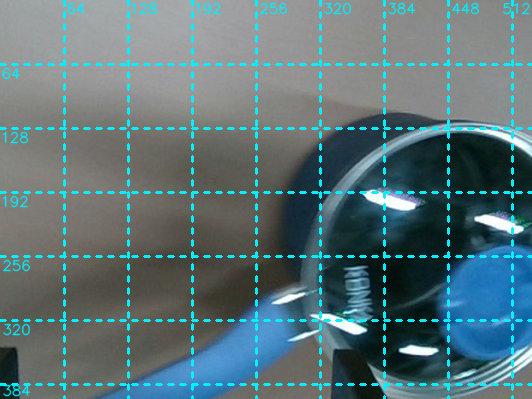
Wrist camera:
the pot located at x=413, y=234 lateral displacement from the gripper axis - Right: 0.13 meters
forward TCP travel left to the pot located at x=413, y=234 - 0.15 meters
